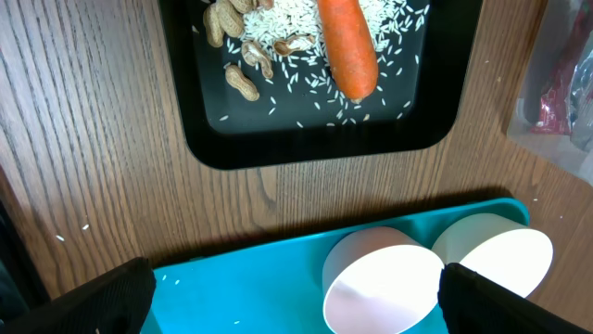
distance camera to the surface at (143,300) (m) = 0.09
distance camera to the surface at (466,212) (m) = 0.31
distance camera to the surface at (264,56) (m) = 0.20
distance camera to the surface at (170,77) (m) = 0.20
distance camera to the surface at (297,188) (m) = 0.26
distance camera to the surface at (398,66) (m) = 0.23
